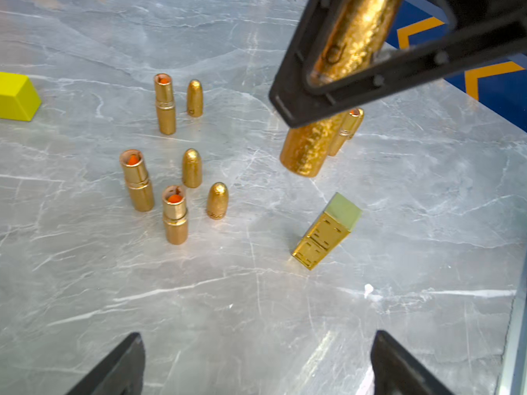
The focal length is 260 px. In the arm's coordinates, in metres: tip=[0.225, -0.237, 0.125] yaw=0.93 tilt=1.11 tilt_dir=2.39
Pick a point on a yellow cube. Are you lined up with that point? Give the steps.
Yellow cube: pixel (7, 92)
Spot straight below the gripper: (224, 371)
Gap right in the picture ≈ -0.215 m
Gap up in the picture ≈ 0.195 m
Picture right, in the arm's axes = (cos(yaw), sin(yaw)) = (cos(0.93), sin(0.93)) = (0.598, 0.802)
Picture up, in the arm's axes = (-sin(yaw), cos(yaw)) = (-0.802, 0.598)
Move = gap right × picture right + gap up × picture up = -0.215 × (0.598, 0.802) + 0.195 × (-0.802, 0.598) = (-0.285, -0.056) m
Goal = tip + move = (0.225, -0.237) + (-0.285, -0.056) = (-0.060, -0.293) m
Distance to move = √((-0.285)² + (-0.056)²) = 0.290 m
Lined up (within 0.02 m)? 0.290 ≥ 0.02, so no
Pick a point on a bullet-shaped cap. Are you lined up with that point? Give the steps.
Bullet-shaped cap: pixel (217, 202)
Spot straight below the gripper: (224, 371)
Gap right in the picture ≈ -0.018 m
Gap up in the picture ≈ 0.115 m
Picture right, in the arm's axes = (cos(yaw), sin(yaw)) = (cos(0.93), sin(0.93)) = (0.598, 0.802)
Picture up, in the arm's axes = (-sin(yaw), cos(yaw)) = (-0.802, 0.598)
Move = gap right × picture right + gap up × picture up = -0.018 × (0.598, 0.802) + 0.115 × (-0.802, 0.598) = (-0.103, 0.054) m
Goal = tip + move = (0.225, -0.237) + (-0.103, 0.054) = (0.122, -0.183) m
Distance to move = √((-0.103)² + 0.054²) = 0.116 m
Lined up (within 0.02 m)? 0.116 ≥ 0.02, so no
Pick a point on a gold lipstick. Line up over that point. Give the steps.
Gold lipstick: pixel (132, 159)
Spot straight below the gripper: (224, 371)
Gap right in the picture ≈ -0.085 m
Gap up in the picture ≈ 0.121 m
Picture right, in the arm's axes = (cos(yaw), sin(yaw)) = (cos(0.93), sin(0.93)) = (0.598, 0.802)
Picture up, in the arm's axes = (-sin(yaw), cos(yaw)) = (-0.802, 0.598)
Move = gap right × picture right + gap up × picture up = -0.085 × (0.598, 0.802) + 0.121 × (-0.802, 0.598) = (-0.148, 0.004) m
Goal = tip + move = (0.225, -0.237) + (-0.148, 0.004) = (0.077, -0.233) m
Distance to move = √((-0.148)² + 0.004²) = 0.148 m
Lined up before the move (within 0.02 m)? 0.148 ≥ 0.02, so no
